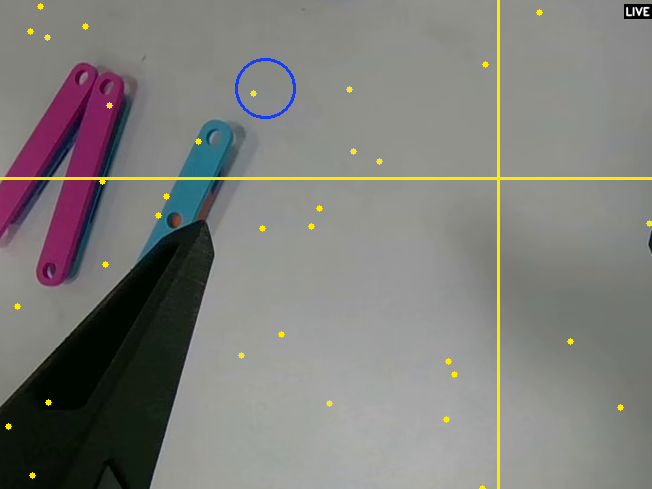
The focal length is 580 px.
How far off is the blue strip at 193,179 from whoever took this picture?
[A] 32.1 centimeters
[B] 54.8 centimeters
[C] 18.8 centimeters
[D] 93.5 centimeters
A
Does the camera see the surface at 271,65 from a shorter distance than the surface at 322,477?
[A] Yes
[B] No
B
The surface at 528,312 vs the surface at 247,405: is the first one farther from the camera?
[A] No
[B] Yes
A
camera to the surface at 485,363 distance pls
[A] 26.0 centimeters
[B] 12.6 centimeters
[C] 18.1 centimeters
A
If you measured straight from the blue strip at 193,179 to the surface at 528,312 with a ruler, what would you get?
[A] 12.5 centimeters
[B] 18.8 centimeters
B
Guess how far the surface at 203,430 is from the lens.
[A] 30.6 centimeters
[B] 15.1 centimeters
A
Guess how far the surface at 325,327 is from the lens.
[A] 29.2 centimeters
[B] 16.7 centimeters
A
